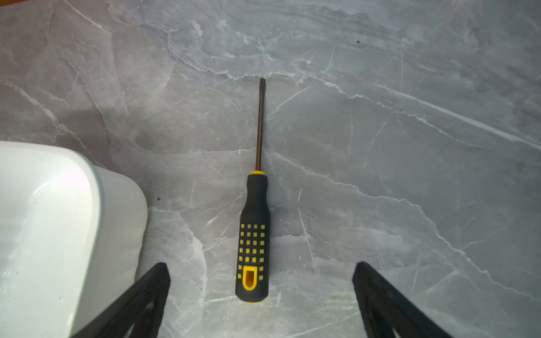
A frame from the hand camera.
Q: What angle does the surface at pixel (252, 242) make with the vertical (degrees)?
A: about 83°
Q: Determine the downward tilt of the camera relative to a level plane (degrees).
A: about 77°
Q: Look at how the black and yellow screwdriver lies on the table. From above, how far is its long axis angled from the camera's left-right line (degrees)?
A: about 88°
